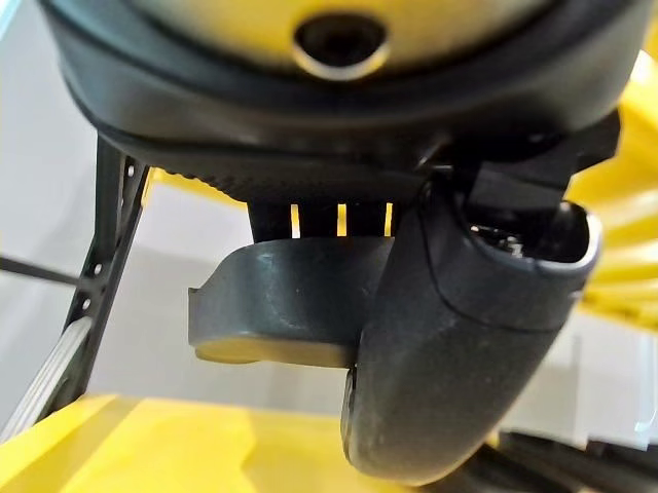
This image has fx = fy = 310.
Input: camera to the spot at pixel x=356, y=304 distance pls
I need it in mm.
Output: Roughly 87 mm from the viewpoint.
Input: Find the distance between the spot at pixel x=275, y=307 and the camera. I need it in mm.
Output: About 90 mm.
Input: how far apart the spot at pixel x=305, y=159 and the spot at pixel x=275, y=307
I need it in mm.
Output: Around 46 mm.
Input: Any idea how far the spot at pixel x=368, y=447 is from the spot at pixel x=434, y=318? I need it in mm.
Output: They're about 45 mm apart.
